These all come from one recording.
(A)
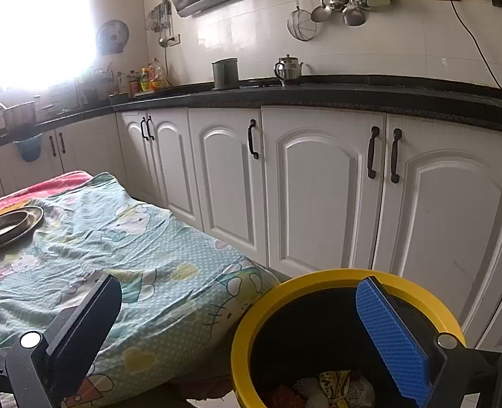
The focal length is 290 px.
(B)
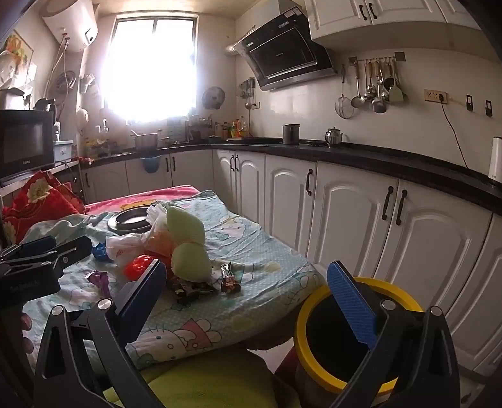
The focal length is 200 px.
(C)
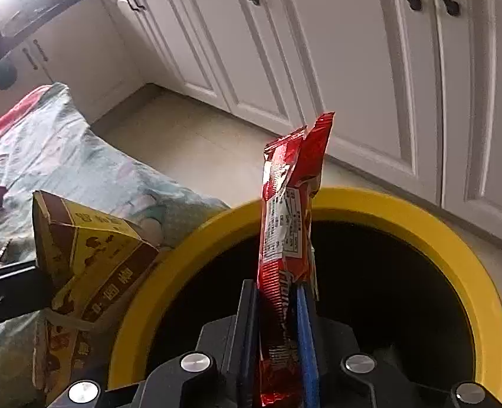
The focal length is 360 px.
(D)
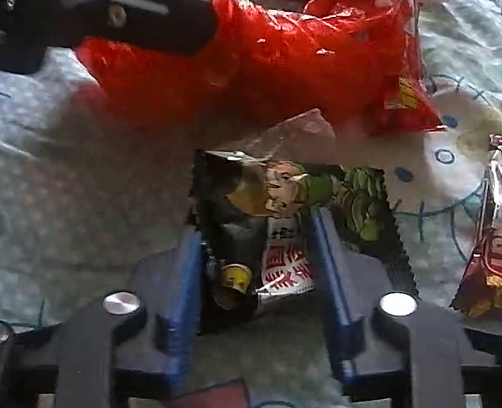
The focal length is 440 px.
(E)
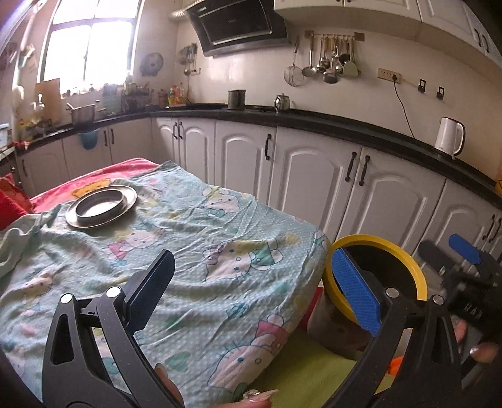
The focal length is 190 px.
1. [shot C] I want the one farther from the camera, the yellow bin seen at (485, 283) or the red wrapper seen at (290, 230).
yellow bin
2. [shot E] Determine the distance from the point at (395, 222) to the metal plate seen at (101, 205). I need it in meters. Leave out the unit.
1.02
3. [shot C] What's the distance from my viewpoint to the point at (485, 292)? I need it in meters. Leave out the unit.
0.18
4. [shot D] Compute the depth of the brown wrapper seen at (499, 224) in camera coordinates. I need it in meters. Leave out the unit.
0.13
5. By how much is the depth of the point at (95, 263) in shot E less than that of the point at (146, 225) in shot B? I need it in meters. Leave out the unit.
0.25
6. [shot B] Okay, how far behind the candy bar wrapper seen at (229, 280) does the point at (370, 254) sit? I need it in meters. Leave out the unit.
0.38
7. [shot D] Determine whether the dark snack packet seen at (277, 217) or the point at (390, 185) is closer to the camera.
dark snack packet seen at (277, 217)
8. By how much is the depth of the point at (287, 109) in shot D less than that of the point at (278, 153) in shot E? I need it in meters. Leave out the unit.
0.75
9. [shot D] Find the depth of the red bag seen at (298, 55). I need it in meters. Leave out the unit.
0.13
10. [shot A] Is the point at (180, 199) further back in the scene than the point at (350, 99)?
Yes.
